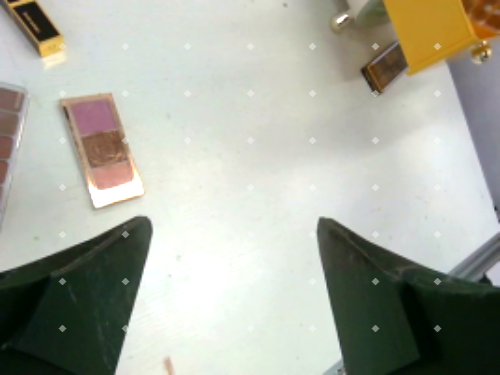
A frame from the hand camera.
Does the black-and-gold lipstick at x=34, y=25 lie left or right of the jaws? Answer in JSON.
{"result": "left"}
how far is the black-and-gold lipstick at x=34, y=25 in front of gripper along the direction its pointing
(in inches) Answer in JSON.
{"result_in": 7.7}
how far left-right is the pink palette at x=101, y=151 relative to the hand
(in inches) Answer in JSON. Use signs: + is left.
{"left_in": 5.2}
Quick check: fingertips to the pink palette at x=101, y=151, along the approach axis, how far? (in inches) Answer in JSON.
{"result_in": 5.2}
